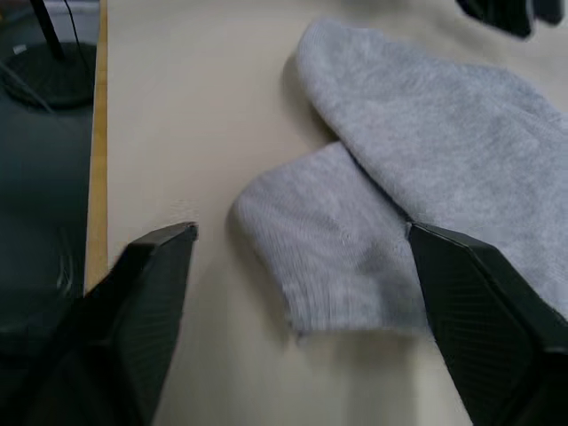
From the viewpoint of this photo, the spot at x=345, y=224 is 0.116 m away.
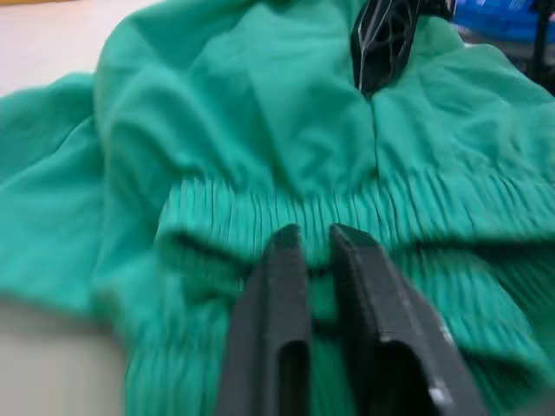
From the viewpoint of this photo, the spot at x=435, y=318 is 0.062 m away.
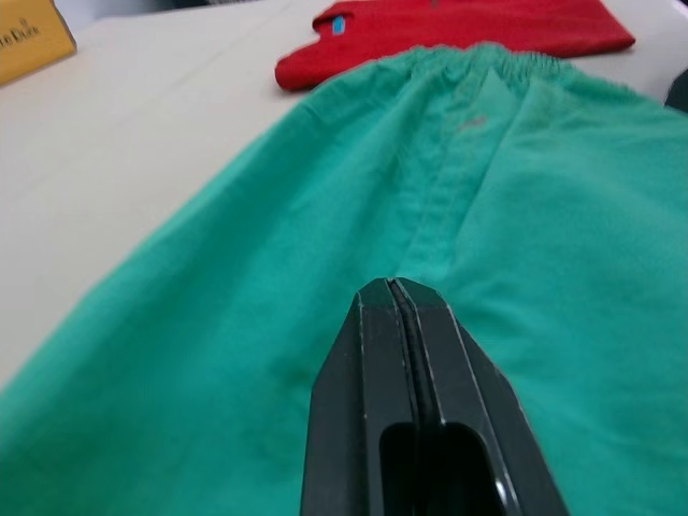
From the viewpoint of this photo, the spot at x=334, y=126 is 0.172 m away.
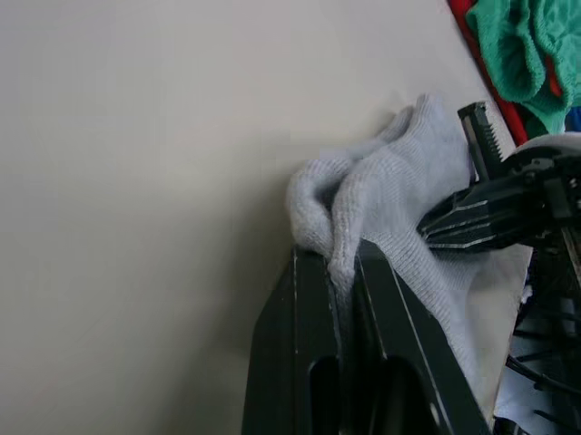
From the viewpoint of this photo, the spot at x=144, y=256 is 0.080 m away.
